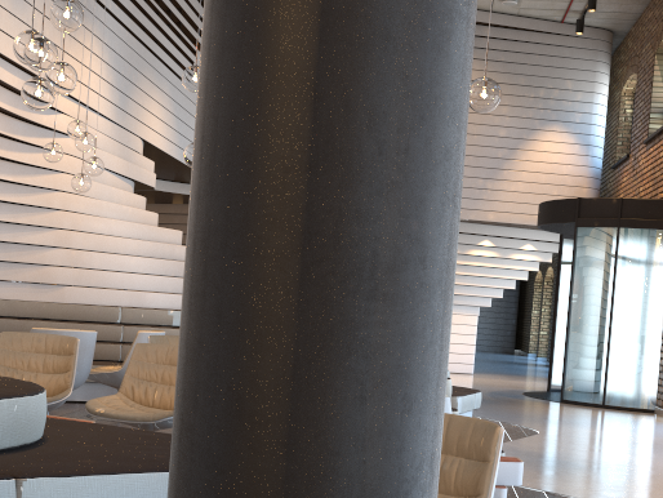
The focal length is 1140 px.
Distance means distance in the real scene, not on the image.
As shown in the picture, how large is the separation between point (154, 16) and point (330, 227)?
12812 millimetres

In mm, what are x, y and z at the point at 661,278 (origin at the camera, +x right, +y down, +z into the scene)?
(4262, 388, 14921)

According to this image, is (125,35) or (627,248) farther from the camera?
(627,248)

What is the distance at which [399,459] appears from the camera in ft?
4.73

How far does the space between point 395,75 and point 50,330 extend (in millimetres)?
7171

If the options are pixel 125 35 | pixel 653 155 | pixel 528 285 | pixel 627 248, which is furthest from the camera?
pixel 528 285

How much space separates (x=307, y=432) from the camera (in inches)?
55.0

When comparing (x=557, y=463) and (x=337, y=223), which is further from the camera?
(x=557, y=463)

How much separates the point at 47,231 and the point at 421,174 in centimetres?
978

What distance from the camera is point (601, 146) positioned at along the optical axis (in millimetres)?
19955

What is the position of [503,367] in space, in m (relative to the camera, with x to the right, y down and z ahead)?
(3.82, 2.63, 25.33)

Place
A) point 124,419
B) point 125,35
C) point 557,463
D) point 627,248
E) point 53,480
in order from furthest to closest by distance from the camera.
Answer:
point 627,248 → point 125,35 → point 557,463 → point 124,419 → point 53,480

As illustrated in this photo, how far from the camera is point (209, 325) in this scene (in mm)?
1461

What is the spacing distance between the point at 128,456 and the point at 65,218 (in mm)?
7670

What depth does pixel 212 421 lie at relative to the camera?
56.7 inches

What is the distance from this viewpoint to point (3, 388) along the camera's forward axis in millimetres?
3678

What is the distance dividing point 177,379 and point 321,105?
425 mm

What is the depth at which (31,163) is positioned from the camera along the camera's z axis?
10.4 metres

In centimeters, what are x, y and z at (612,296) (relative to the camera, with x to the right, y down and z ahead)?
(368, 63, 1508)

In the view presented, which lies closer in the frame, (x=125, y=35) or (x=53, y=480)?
(x=53, y=480)

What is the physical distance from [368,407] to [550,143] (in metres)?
18.7

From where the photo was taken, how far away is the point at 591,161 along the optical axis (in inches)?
779

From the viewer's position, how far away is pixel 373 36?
1.43 meters
